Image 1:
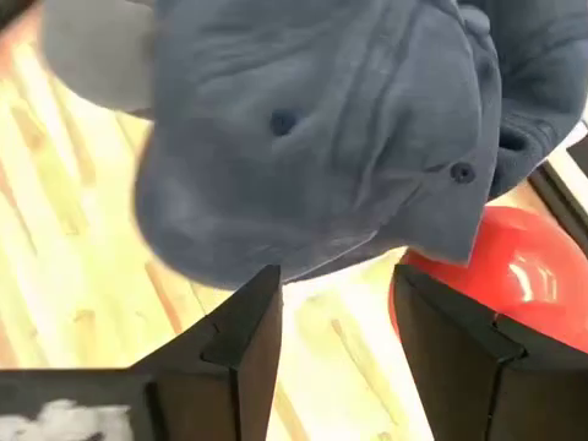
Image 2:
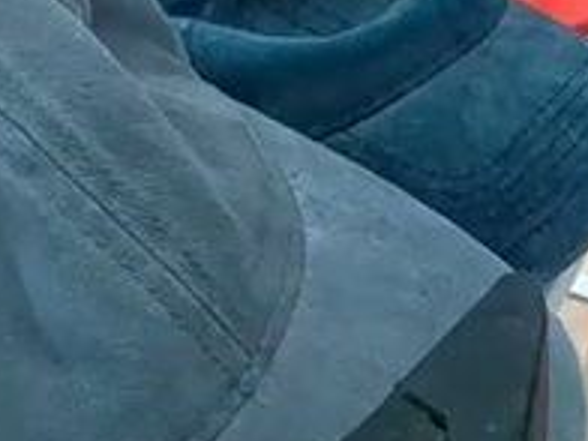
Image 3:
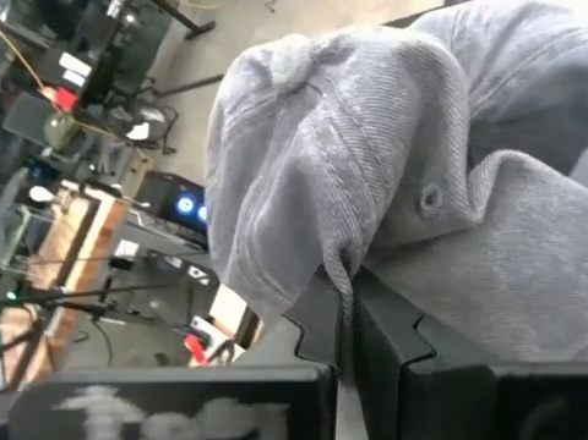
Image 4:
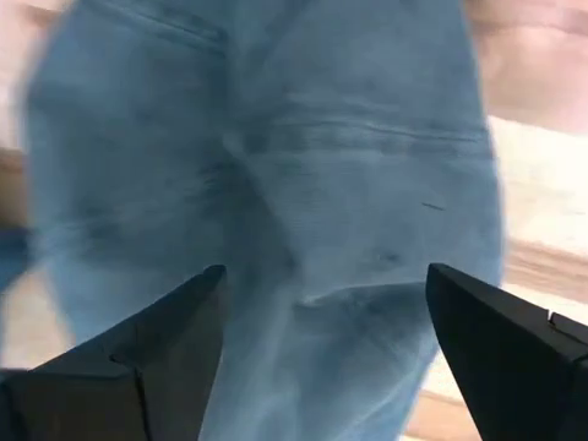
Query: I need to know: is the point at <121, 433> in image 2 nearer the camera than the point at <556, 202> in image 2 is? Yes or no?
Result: Yes.
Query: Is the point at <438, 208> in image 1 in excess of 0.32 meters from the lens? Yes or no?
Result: No.
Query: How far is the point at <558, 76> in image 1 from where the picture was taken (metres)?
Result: 0.176
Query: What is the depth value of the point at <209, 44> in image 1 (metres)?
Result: 0.150
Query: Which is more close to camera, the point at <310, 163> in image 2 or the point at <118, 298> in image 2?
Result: point at <118, 298> in image 2
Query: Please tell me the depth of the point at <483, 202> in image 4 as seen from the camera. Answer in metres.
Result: 0.158
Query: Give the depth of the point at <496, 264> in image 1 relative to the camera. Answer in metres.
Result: 0.209
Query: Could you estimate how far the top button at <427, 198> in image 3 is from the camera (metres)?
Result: 0.108
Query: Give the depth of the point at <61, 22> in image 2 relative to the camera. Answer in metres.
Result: 0.210
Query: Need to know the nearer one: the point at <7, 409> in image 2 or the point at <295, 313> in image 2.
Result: point at <7, 409> in image 2
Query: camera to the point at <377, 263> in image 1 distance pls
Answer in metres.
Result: 0.421
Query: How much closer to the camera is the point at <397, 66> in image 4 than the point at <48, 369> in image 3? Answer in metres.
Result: 1.186
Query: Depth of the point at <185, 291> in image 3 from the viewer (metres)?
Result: 2.179
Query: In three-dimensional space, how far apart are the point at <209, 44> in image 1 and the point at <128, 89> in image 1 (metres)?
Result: 0.138
